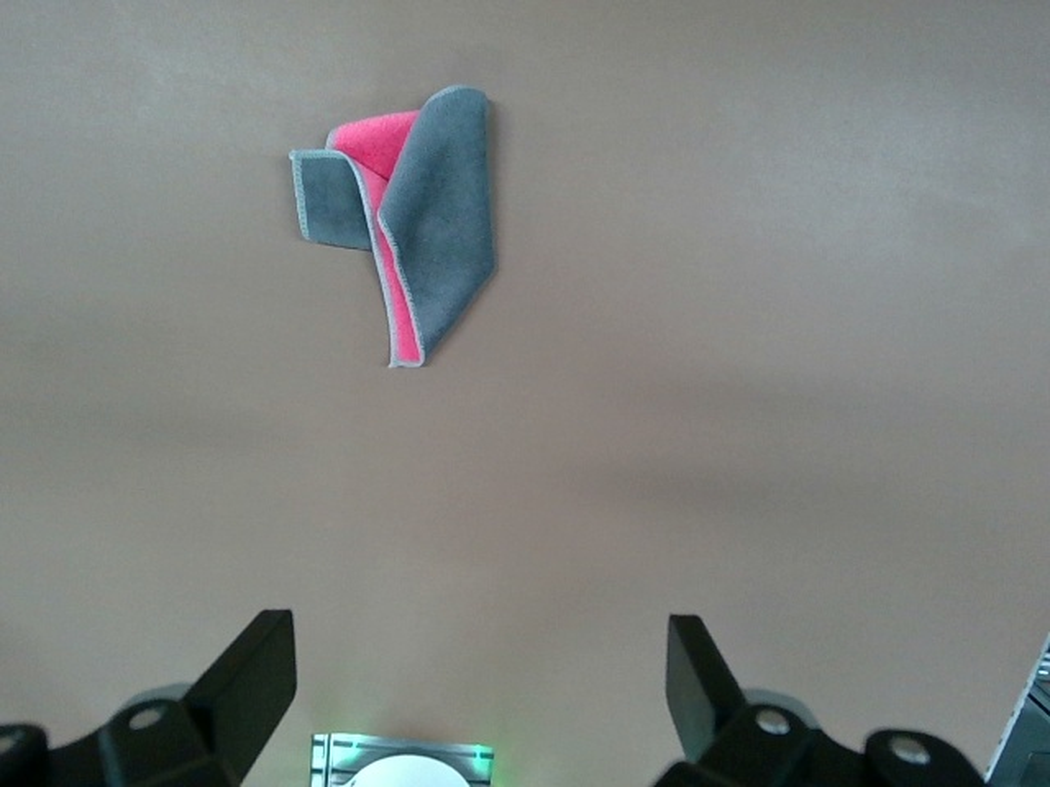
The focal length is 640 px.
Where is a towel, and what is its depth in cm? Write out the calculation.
Location: (396, 187)
Edges: (388, 115), (401, 366)
Apparent size = √((401 - 388)² + (366 - 115)²) = 251 px
Physical size ≈ 20.5 cm
Distance from the camera = focal length × physical size / apparent size = 640 × 20.5 / 251 = 52.3 cm
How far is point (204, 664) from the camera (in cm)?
64.2
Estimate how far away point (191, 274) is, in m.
0.534
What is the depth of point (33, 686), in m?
0.641
